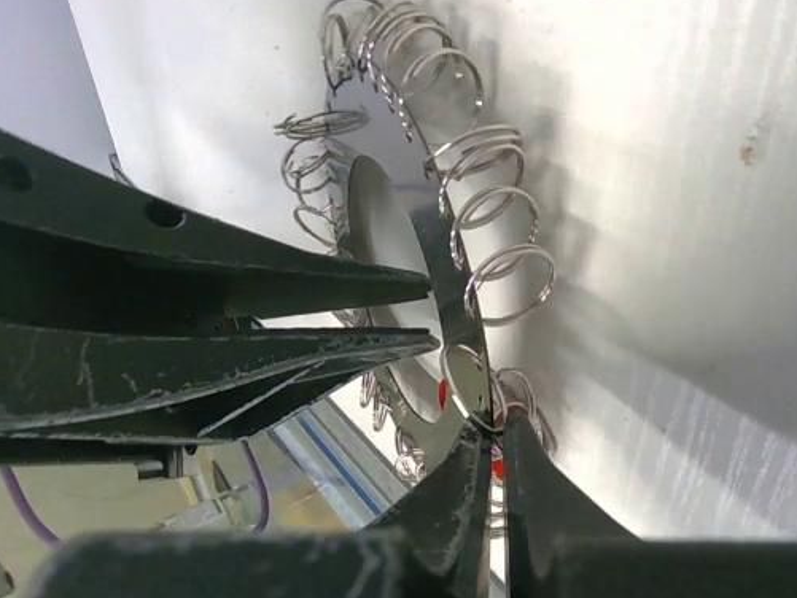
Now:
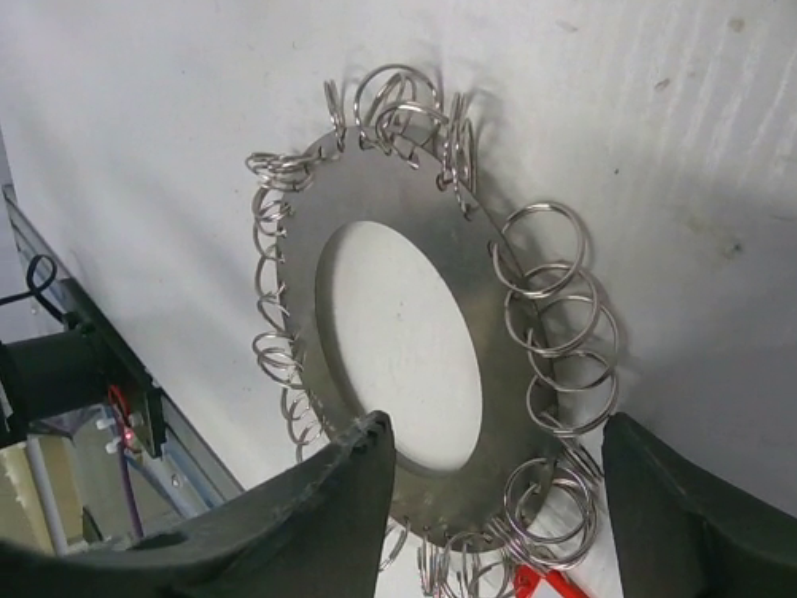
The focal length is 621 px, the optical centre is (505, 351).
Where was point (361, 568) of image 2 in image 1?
on the gripper
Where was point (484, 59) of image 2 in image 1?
out of view
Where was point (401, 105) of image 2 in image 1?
out of view
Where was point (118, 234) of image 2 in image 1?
[193, 156]
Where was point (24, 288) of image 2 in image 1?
hidden
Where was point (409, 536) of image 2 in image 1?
hidden
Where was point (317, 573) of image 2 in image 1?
on the gripper
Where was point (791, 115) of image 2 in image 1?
out of view
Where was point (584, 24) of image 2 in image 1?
out of view
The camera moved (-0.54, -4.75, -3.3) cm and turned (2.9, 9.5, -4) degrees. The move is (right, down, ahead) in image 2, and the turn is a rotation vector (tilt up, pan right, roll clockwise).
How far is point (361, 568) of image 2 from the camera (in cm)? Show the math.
Match in image 1: it moves with the camera, so can't triangulate
Depth by eye ≈ 11.6 cm
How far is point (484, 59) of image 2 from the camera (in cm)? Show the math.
Match in image 1: out of view, so can't triangulate
Depth by eye ≈ 15.0 cm
